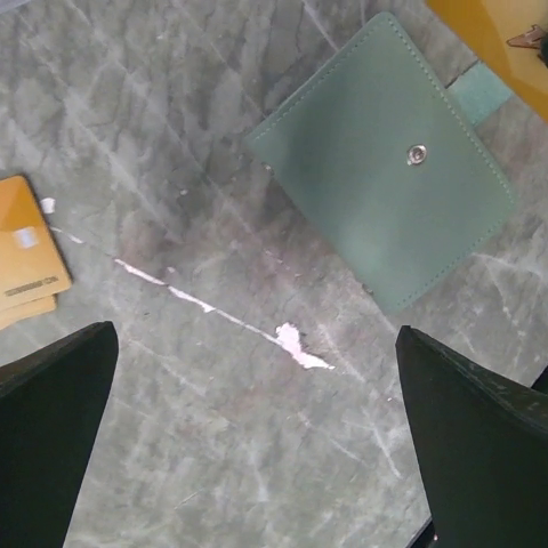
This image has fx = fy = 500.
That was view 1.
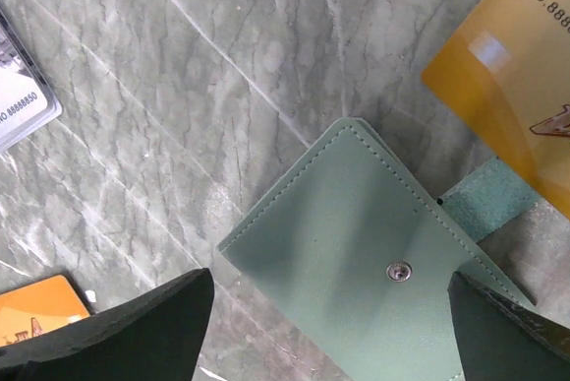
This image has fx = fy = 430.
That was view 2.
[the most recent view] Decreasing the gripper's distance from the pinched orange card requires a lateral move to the right.
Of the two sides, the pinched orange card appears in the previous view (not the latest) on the right.
